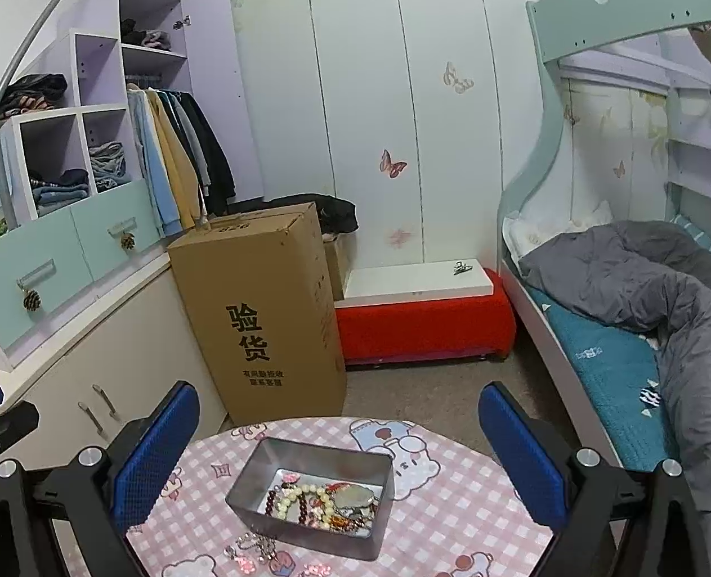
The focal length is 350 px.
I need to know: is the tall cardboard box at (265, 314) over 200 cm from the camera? no
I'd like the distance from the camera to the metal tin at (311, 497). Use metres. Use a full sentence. Looking through the camera, the metal tin at (311, 497) is about 0.327 m away.
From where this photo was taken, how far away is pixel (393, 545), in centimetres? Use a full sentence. Measured from the camera, pixel (393, 545) is 26.9 cm away.
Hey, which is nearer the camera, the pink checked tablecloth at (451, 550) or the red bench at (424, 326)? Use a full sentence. The nearer to the camera, of the pink checked tablecloth at (451, 550) and the red bench at (424, 326), is the pink checked tablecloth.
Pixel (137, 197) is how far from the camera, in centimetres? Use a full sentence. Pixel (137, 197) sits 97.2 cm from the camera.
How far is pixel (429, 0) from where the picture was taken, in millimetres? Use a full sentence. The distance from the camera to pixel (429, 0) is 1118 mm.
